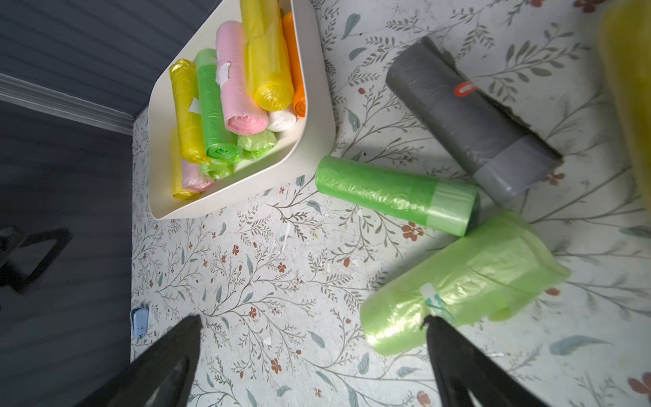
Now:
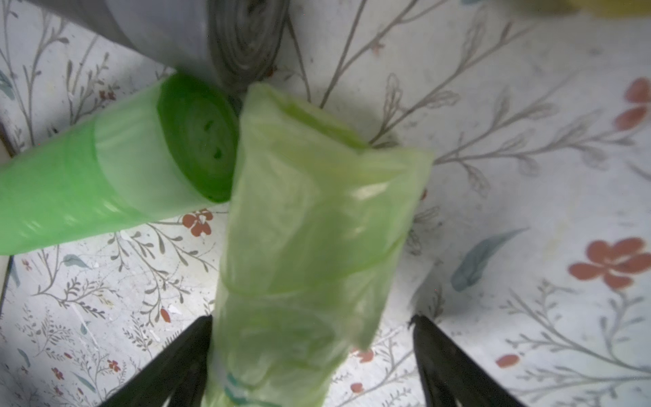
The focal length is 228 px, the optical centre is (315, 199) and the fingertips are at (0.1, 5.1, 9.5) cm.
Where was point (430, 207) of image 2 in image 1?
[557, 301]
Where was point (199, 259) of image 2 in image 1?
[396, 248]
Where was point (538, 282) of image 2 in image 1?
[606, 377]
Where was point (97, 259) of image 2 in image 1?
[330, 213]
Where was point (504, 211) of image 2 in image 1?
[601, 327]
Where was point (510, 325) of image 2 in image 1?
[576, 393]
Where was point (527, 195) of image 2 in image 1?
[619, 327]
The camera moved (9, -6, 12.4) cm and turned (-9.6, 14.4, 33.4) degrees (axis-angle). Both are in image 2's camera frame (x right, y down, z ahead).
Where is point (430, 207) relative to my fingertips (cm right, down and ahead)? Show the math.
In image 1: (557, 301)
Lens distortion: small, but non-square pixels can throw off triangulation
Depth by eye: about 8.5 cm
Right of the camera = (x - centre x) * depth / focal length = (430 - 315) * 8.5 / 228 = 4.3 cm
Down from the camera = (y - centre y) * depth / focal length = (207 - 199) * 8.5 / 228 = 0.3 cm
From the fingertips = (right, down, depth) - fingertips = (4.3, 0.3, 8.5) - (0.1, 5.1, 9.5) = (4.2, -4.8, -1.0) cm
Would closing now pinch that exact spot? no
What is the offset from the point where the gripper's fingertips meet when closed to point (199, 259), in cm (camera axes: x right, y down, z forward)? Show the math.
In image 1: (396, 248)
Lens distortion: small
With the camera's turn undone = (396, 248) rotated by (9.6, -14.4, -33.4) degrees = (340, 176)
Parallax in x = 340 - 199 = 141 px
Pixels from centre = 340 - 315 = 25 px
Depth = (focal length * move right - pixels from centre * move ahead) / parallax = (228 * 9 - 25 * 12.4) / 141 = (2052 - 310) / 141 = 1742 / 141 = 12.4 cm
Right of the camera: about -6.3 cm
Down from the camera: about 3.0 cm
From the fingertips = (right, down, depth) - fingertips = (-6.3, 3.0, 12.4) - (0.1, 5.1, 9.5) = (-6.4, -2.1, 2.9) cm
Would closing now pinch that exact spot? no
